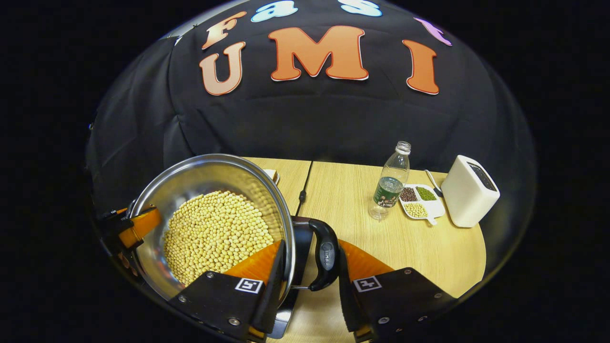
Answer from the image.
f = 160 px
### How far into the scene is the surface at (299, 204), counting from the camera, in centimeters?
40.9

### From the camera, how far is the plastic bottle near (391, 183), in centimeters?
27.9

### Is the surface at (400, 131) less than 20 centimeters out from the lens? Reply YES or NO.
NO

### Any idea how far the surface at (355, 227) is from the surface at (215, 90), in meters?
0.772

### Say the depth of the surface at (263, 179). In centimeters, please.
15.4

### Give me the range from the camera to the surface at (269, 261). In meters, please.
0.090

